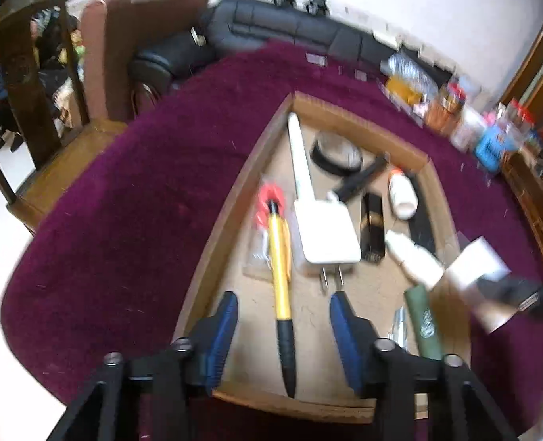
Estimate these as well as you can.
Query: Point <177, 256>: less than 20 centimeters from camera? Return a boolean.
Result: true
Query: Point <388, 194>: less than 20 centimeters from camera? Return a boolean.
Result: false
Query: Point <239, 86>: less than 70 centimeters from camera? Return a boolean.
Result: true
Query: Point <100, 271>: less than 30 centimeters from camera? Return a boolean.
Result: true
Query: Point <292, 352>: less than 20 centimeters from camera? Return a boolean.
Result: true
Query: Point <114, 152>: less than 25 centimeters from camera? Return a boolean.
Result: true
